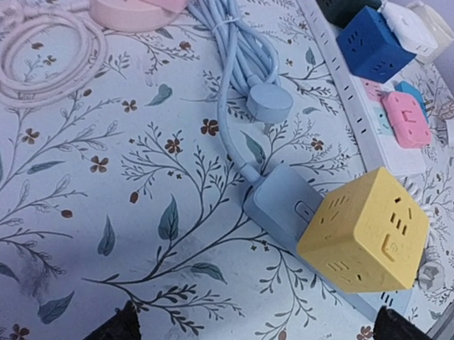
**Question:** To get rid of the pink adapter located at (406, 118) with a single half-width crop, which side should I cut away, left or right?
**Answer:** Right

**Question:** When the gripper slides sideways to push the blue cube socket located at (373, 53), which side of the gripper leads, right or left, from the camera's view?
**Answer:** Right

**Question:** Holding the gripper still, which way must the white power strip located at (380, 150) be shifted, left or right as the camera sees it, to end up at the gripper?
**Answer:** Left

